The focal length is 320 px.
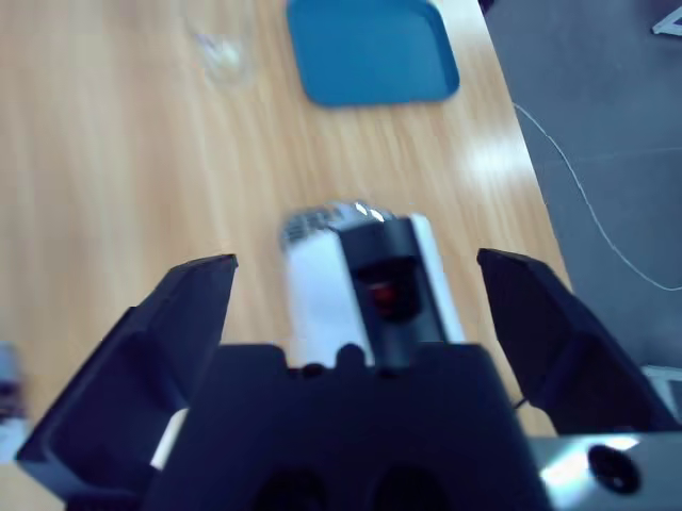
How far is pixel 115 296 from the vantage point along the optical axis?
33.5 centimetres

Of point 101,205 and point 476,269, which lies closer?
point 101,205

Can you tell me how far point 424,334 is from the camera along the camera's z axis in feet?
0.597

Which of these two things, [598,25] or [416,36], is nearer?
[416,36]

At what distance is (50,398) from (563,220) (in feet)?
5.790

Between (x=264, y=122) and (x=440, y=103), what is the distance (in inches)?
10.12

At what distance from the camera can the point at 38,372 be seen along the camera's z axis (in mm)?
309

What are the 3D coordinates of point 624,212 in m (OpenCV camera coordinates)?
(1.374, -0.292, 1.559)

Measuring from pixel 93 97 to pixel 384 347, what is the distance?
433mm

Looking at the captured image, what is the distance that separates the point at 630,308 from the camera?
4.833 feet

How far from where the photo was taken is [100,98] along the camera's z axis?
0.356 m

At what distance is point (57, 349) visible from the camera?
315mm

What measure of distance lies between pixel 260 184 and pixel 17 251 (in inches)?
10.23

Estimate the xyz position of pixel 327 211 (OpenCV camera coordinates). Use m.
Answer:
(-0.028, -0.075, 0.397)

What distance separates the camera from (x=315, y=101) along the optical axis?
16.39 inches

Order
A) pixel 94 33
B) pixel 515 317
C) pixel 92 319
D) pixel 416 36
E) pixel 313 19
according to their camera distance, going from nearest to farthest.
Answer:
pixel 515 317
pixel 92 319
pixel 94 33
pixel 313 19
pixel 416 36

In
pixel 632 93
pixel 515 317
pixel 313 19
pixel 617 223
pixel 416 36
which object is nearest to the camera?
pixel 515 317

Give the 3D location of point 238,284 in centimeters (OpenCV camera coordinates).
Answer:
(-12.9, 1.6, 36.7)

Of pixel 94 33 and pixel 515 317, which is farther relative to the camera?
pixel 94 33

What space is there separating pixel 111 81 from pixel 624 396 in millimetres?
511

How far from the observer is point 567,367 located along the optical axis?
80 mm

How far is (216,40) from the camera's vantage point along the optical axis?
0.398 m

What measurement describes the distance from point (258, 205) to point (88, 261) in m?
0.187
